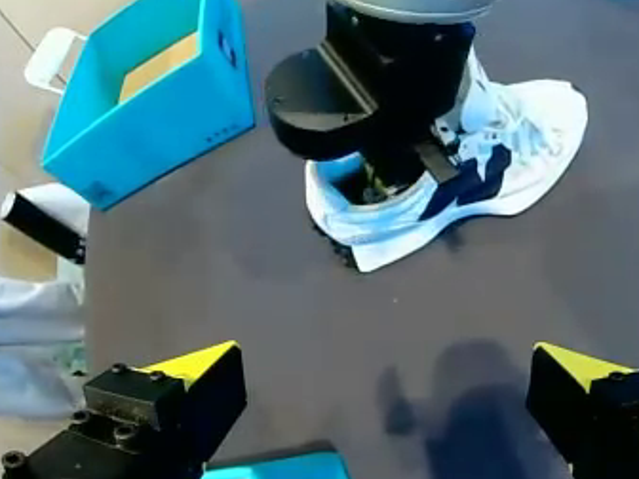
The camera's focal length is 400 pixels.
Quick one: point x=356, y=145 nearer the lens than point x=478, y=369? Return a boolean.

true

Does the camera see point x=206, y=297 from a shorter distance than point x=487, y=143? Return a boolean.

false

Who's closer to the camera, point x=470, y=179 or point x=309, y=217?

point x=470, y=179

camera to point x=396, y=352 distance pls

approximately 345 millimetres

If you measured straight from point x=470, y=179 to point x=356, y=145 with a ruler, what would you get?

approximately 141 millimetres

